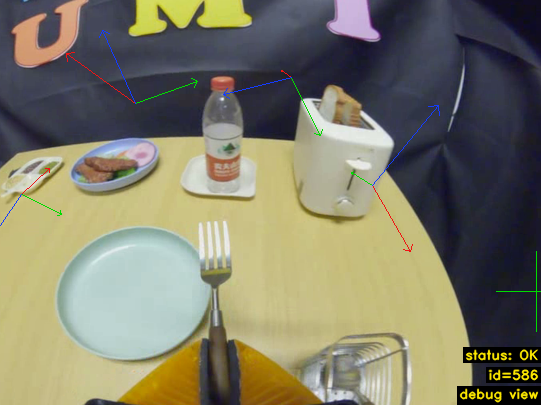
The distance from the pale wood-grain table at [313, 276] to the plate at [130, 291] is 9.7 in.
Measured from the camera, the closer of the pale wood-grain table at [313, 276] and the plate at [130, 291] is the plate.
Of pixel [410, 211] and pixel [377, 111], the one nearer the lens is pixel [410, 211].
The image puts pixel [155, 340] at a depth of 8.8 in.
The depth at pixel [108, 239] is 12.4 in.
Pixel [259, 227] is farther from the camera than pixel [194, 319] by 6.1 in.
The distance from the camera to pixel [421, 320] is 11.3 in.
